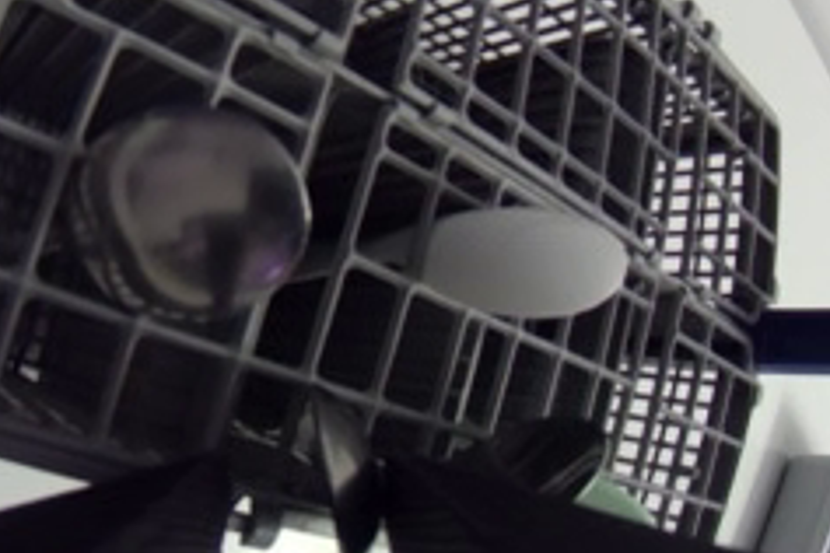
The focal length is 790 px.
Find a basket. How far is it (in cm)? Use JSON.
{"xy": [376, 82], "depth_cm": 13.3}
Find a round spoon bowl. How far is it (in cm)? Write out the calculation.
Location: (201, 215)
Endpoints: (74, 186), (307, 238)
Apparent size = sqrt((307 - 74)^2 + (238 - 186)^2) = 239 px
Actual size ≈ 3.1 cm
Distance from the camera = focal length * actual size / apparent size = 790 * 3.1 / 239 = 10.2 cm
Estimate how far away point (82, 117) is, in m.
0.103
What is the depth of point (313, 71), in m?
0.124
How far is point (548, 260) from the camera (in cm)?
12.1
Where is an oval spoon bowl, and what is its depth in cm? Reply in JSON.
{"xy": [523, 253], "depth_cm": 12.4}
